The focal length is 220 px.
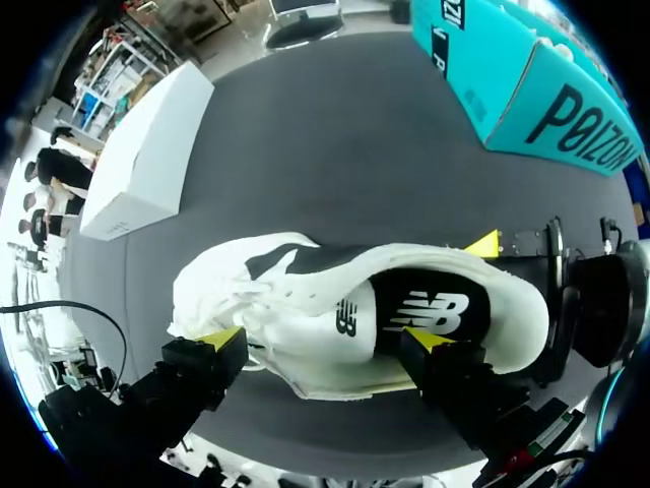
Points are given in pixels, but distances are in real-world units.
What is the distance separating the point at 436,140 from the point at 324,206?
0.472 feet

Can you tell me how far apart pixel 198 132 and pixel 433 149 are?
0.361 metres

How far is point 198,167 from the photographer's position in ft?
0.870

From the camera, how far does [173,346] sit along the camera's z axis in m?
0.065

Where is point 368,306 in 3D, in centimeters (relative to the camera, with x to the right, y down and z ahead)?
(2.3, 3.1, 11.1)

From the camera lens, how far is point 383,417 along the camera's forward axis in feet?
0.529

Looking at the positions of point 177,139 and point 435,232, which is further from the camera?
point 177,139

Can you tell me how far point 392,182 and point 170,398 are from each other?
0.222 metres

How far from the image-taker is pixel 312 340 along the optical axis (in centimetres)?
11.2

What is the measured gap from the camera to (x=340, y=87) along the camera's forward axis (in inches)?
8.97

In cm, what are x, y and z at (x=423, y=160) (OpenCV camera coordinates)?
(9.9, -9.1, 19.0)

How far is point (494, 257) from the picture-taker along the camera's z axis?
0.124 meters

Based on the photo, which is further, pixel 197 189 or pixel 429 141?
pixel 197 189

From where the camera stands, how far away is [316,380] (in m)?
0.116

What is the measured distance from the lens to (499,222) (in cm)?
16.2

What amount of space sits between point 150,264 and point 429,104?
468 mm

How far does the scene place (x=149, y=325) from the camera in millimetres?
255

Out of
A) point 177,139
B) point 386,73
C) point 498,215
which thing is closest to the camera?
point 498,215

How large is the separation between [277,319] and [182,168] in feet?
0.960

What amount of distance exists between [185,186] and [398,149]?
0.978ft

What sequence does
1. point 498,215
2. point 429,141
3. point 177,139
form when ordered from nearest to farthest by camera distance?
point 498,215
point 429,141
point 177,139

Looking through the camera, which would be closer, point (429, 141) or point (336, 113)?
point (429, 141)

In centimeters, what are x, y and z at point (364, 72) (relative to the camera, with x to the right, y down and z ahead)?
(5.4, -25.0, 22.4)
